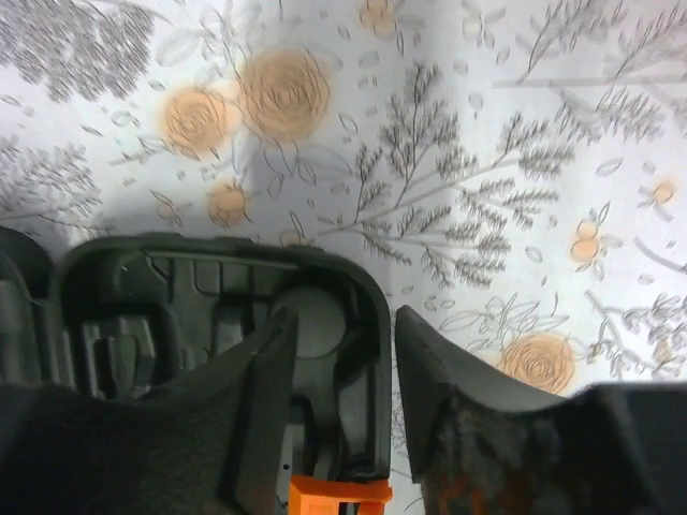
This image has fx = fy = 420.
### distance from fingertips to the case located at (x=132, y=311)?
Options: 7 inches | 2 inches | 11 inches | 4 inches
4 inches

